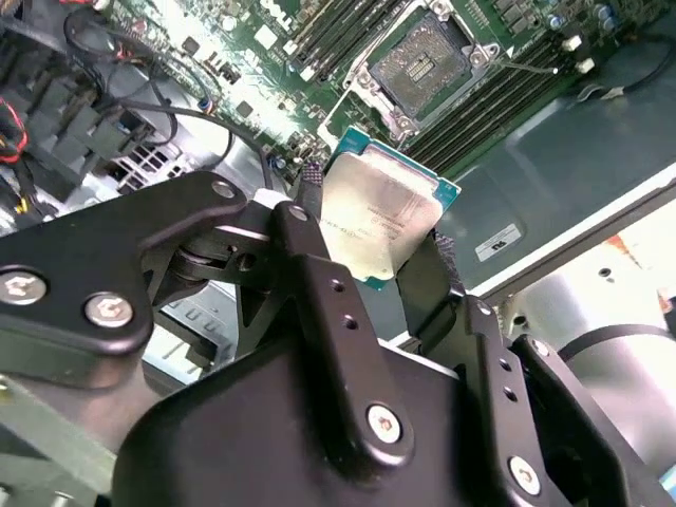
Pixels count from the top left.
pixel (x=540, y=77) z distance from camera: 31.6 cm
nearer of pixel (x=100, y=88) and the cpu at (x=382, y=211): the cpu at (x=382, y=211)
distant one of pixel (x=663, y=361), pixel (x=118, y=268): pixel (x=663, y=361)
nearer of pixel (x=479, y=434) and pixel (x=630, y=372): pixel (x=479, y=434)
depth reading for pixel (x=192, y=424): 5.6 cm
